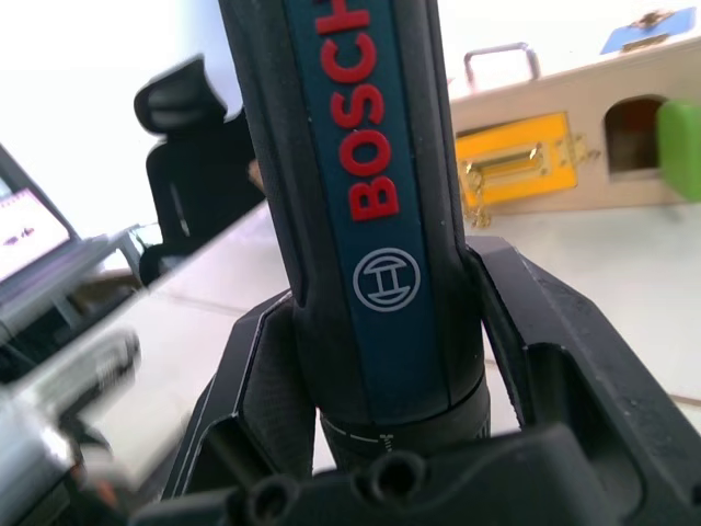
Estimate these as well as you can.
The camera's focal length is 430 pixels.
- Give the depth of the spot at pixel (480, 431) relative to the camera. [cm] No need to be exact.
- I'd estimate 8cm.
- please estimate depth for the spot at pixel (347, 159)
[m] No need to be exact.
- The depth is 0.06m.
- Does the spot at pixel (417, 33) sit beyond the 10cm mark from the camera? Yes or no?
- no
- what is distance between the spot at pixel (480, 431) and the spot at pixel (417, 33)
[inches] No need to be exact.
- It comes to 3in.
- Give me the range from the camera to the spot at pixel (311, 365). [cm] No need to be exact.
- I'd estimate 8cm.
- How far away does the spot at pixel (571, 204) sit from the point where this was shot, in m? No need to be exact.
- It's roughly 0.40m from the lens.
